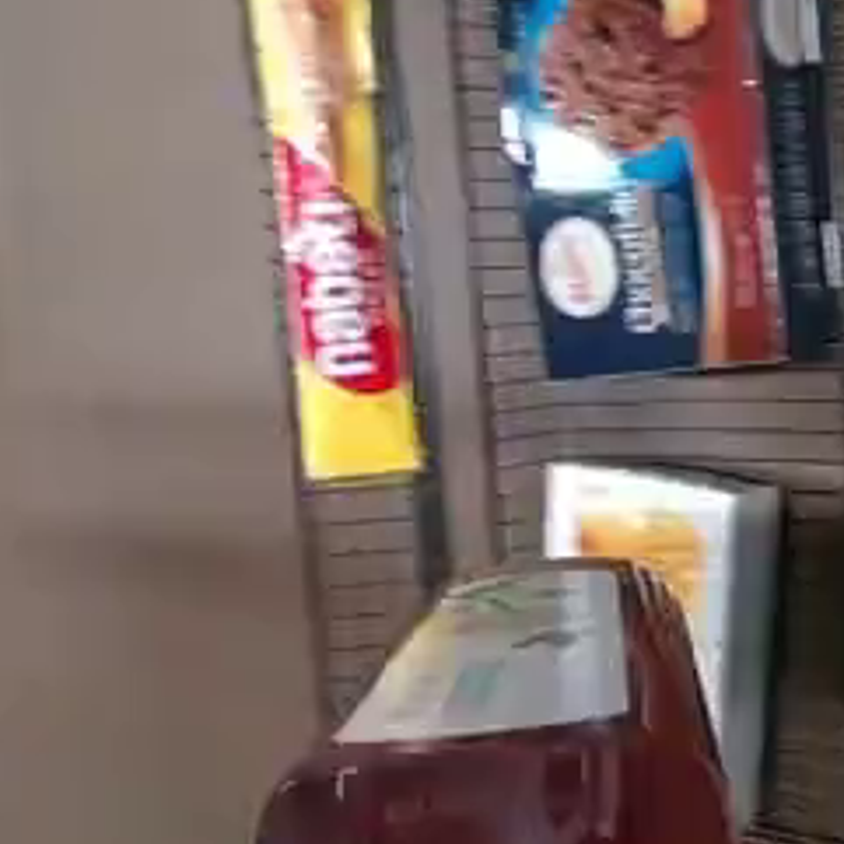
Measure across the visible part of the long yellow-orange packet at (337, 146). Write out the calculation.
Actual span ≈ 3.2 cm
Endpoints: (273, 154), (378, 142)
Apparent span = √((378 − 273)² + (154 − 142)²) = 106 px
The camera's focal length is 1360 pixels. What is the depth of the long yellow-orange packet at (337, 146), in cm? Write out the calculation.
Distance = focal length × actual span / apparent span = 1360 × 3.2 / 106 = 41.1 cm
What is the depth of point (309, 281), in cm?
42.0
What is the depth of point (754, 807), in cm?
60.8
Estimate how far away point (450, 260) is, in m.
0.677
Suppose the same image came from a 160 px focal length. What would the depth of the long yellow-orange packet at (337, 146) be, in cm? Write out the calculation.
Distance = focal length × actual span / apparent span = 160 × 3.2 / 106 = 4.8 cm
